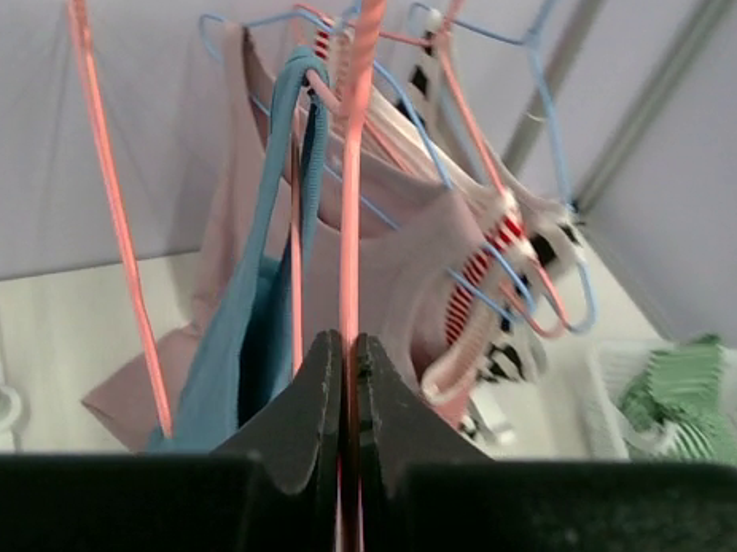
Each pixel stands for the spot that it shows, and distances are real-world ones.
The spot at (x=312, y=8) is how far from the spot at (x=19, y=353)? Write numbers in words.
Answer:
Four hundred ninety millimetres
Is the spot at (x=642, y=93) or is the spot at (x=540, y=282) the farther one from the camera?
Answer:
The spot at (x=642, y=93)
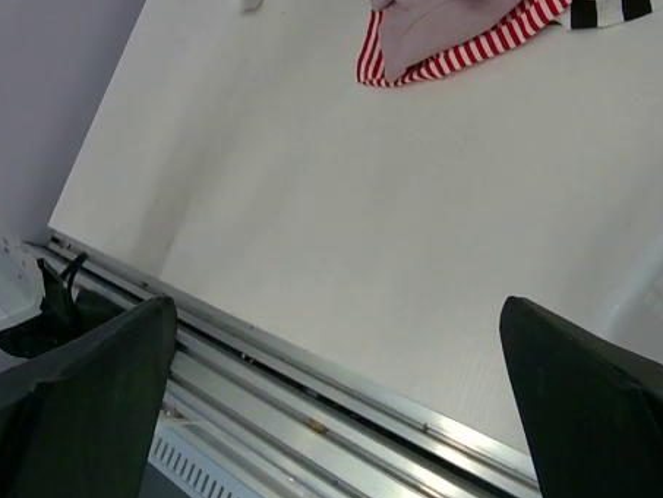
The spot at (x=392, y=342) is how far from the spot at (x=586, y=410)? Write numbers in words.
Answer:
Three hundred seventy-five millimetres
Is the spot at (x=66, y=318) or is the spot at (x=586, y=410) the farther one from the camera?
Answer:
The spot at (x=66, y=318)
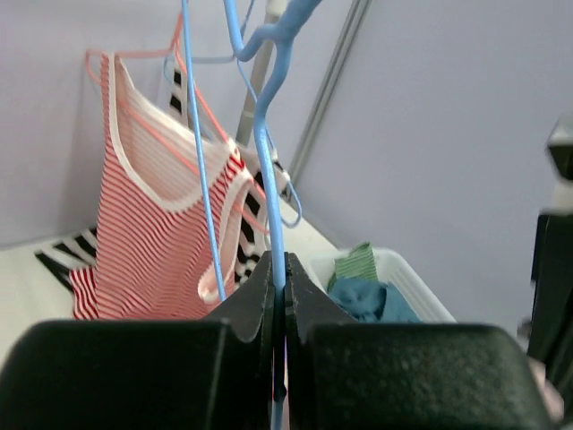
The spot at (x=188, y=282) is how far from the spot at (x=471, y=291)? Write numbers in words.
Answer:
Six hundred thirty-eight millimetres
Is the spot at (x=188, y=282) or is the spot at (x=481, y=203) the farther one from the camera?
Answer:
The spot at (x=481, y=203)
